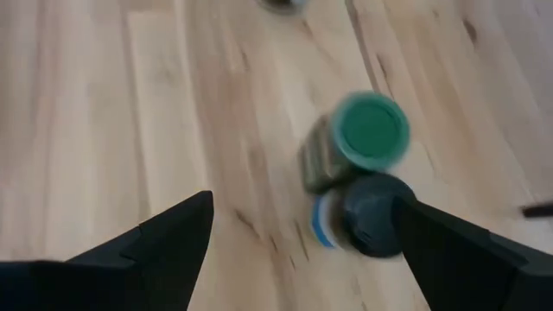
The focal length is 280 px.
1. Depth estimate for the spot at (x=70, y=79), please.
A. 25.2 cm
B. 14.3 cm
A. 25.2 cm
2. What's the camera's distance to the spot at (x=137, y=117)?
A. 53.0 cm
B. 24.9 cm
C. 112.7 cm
B. 24.9 cm
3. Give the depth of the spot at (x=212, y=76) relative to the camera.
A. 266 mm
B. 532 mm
A. 266 mm
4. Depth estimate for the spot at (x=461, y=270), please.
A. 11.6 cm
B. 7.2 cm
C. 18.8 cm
B. 7.2 cm
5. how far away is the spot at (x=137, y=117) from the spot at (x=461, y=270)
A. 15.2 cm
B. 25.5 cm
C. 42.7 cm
B. 25.5 cm
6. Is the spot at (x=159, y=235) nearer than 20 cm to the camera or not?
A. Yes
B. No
A. Yes
